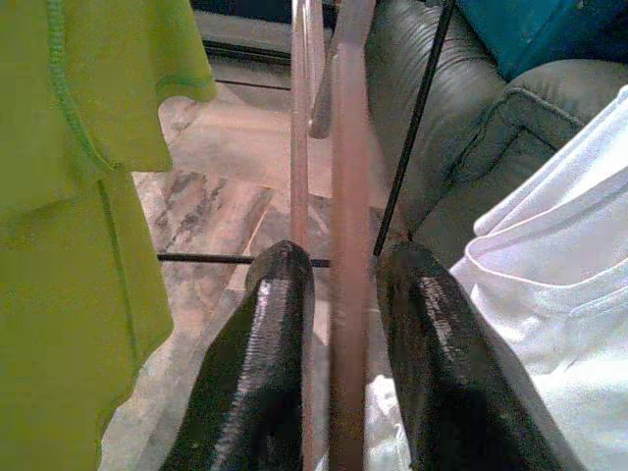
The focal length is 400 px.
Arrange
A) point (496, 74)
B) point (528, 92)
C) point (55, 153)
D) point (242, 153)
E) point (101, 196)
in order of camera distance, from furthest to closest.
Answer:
point (242, 153) → point (496, 74) → point (528, 92) → point (101, 196) → point (55, 153)

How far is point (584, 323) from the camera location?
24.9cm

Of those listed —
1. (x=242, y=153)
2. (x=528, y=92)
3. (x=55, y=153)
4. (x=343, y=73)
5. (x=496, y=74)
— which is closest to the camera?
(x=343, y=73)

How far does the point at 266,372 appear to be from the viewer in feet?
0.193

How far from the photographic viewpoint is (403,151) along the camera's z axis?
750mm

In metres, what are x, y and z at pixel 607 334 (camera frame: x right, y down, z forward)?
(0.174, 0.061, 0.233)

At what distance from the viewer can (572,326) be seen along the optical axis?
0.255 metres

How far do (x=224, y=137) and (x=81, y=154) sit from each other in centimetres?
87.7

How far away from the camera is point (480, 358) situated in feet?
0.198

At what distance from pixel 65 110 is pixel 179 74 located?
0.107 m

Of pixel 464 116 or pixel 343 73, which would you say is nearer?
pixel 343 73

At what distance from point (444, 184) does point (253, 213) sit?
0.453 metres

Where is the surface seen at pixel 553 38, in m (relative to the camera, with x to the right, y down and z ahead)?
(0.359, -0.290, 0.589)

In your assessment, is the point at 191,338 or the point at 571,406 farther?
the point at 191,338

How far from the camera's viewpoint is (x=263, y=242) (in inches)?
36.89

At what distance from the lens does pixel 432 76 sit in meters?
0.649

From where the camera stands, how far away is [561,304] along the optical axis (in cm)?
26.3

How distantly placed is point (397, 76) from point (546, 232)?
0.696 m

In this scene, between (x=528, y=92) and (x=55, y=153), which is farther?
(x=528, y=92)

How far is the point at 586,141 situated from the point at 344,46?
34.6cm

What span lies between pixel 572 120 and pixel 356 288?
56.5 centimetres

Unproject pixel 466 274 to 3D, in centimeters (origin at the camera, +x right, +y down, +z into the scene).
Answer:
(13.6, 3.8, 35.3)

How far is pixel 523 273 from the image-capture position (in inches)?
12.50
